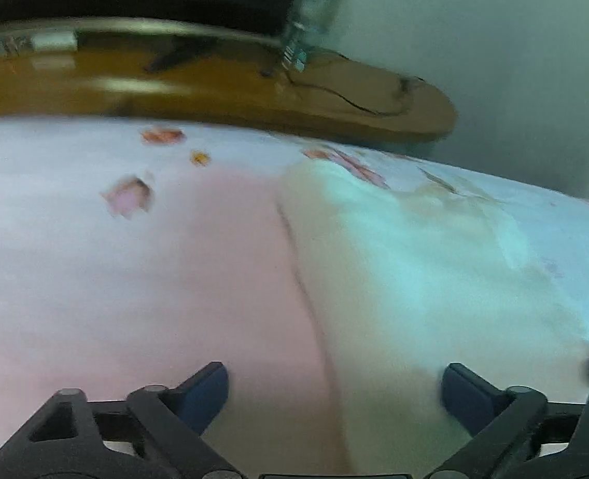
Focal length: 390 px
> Looking at this photo, what's the depth of the wooden TV stand at (212,83) (meters)? Digits only.
0.604
> What's the camera's distance to the pink floral bedsheet at (103,290) (meters)? Digits only.
0.171
> As seen in the photo, which lies farther from the camera: point (380,132) or the pale mint-white small garment at (419,280)?
point (380,132)
> Quick one: depth of point (73,102) (meters)? Digits only.
0.510
> what is distance of point (86,179) to the camera
Use meters. Digits only.
0.225
> distance from camera to point (254,181) (meters)? Digits only.
0.271
> From where the camera sits, does point (452,239) lie nearer than point (137,155)?
yes
